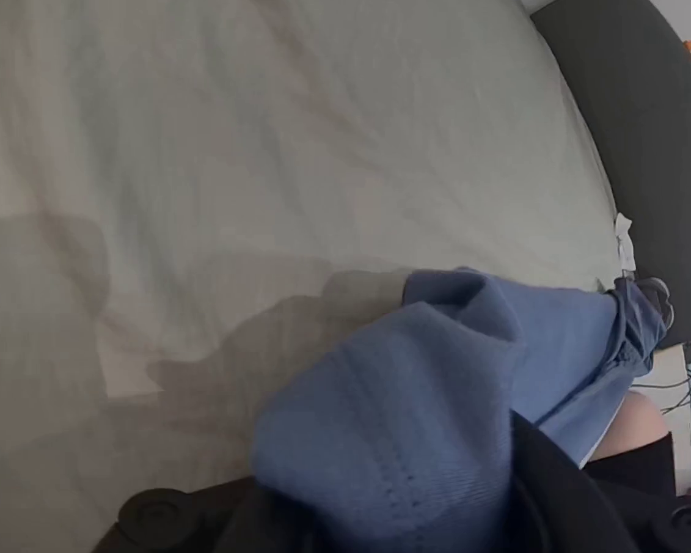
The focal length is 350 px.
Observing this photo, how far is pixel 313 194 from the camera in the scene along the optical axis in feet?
0.41

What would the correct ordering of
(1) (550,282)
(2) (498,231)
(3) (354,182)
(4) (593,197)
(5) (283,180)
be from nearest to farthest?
(5) (283,180) → (3) (354,182) → (2) (498,231) → (1) (550,282) → (4) (593,197)

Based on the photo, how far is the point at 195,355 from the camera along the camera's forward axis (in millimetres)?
88

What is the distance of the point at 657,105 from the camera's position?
677 millimetres

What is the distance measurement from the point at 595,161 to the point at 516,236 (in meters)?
0.82

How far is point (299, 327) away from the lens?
0.360 feet

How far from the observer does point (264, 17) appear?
4.87 inches

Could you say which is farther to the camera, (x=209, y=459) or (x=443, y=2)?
(x=443, y=2)

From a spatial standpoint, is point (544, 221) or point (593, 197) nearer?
point (544, 221)

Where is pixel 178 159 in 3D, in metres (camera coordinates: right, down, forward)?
(-0.052, -0.033, 0.094)

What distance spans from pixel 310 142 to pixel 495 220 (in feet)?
0.48

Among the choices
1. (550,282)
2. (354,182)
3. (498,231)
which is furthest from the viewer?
(550,282)

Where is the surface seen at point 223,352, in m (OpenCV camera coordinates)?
(-0.034, 0.021, 0.093)

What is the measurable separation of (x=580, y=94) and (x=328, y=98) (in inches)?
48.99

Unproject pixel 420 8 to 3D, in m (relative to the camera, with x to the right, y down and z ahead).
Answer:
(0.052, -0.231, 0.235)

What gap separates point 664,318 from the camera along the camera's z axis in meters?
0.64

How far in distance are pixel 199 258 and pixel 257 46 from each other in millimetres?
89

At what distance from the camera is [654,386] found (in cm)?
69.3

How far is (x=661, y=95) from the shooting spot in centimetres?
66.2

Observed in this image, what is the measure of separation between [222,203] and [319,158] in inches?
1.80

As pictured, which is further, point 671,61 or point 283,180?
point 671,61

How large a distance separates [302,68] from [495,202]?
161 mm

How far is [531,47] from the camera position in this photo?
23.56 inches
